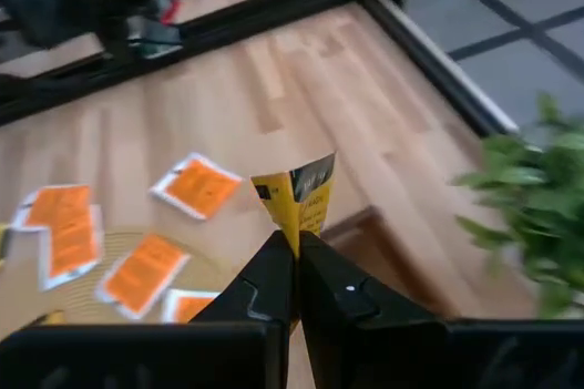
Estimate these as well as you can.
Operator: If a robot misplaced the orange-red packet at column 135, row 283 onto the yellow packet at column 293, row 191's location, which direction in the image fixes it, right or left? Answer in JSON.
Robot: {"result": "left"}
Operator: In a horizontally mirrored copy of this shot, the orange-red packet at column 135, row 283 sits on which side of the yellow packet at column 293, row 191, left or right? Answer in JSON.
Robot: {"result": "right"}
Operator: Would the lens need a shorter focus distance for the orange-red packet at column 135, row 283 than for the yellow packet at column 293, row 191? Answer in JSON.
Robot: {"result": "no"}
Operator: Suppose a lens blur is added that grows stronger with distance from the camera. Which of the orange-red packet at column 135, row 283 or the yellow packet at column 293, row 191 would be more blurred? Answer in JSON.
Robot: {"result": "the orange-red packet"}
